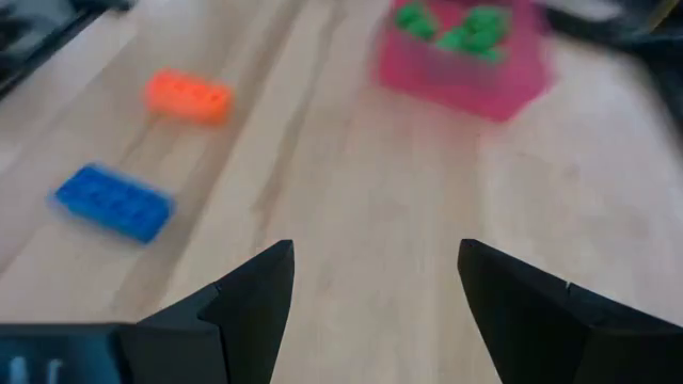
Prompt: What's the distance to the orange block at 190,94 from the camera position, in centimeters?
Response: 29.0 centimeters

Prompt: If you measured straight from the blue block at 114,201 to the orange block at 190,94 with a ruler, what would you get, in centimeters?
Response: 11.3 centimeters

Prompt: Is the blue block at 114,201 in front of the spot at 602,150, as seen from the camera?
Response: Yes

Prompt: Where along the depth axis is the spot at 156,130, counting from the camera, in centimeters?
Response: 29.0 centimeters

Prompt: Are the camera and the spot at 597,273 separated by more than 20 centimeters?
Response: Yes

